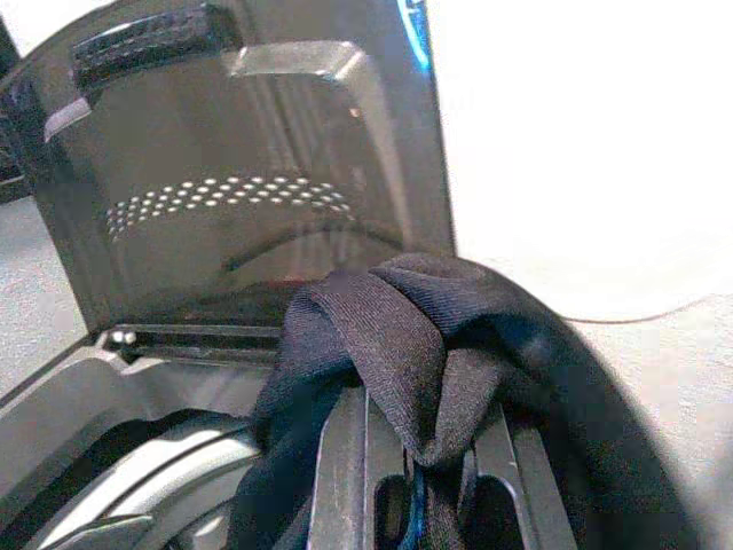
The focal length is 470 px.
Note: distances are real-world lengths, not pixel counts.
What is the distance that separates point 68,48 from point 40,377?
30.1 centimetres

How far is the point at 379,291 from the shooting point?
91mm

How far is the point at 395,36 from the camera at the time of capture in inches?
10.38

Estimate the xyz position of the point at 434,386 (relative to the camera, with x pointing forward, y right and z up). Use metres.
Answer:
(0.077, 0.011, -0.019)

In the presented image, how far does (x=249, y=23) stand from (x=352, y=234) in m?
0.155

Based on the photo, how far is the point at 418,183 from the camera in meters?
0.303

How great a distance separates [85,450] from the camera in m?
0.471

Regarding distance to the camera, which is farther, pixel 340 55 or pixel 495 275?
pixel 340 55

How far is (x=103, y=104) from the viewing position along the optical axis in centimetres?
35.3

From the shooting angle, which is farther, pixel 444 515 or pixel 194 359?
pixel 194 359

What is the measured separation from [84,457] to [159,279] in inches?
7.97

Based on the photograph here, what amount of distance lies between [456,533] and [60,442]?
0.520m

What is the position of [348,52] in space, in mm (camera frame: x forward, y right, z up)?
(276, -11, 130)

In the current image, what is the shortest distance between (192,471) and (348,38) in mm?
464

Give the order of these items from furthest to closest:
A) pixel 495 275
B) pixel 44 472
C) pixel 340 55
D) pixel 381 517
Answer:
pixel 44 472 > pixel 340 55 > pixel 495 275 > pixel 381 517

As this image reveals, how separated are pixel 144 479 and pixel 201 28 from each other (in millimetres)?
446

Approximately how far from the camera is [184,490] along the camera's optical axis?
20.01 inches

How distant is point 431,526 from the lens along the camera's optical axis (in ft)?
0.225

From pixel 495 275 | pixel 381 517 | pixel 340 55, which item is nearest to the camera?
pixel 381 517

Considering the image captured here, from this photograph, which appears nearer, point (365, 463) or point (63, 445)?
point (365, 463)

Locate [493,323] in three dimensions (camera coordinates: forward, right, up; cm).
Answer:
(8.2, 2.2, -1.0)

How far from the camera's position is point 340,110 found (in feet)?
0.976

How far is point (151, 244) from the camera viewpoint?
0.433 metres
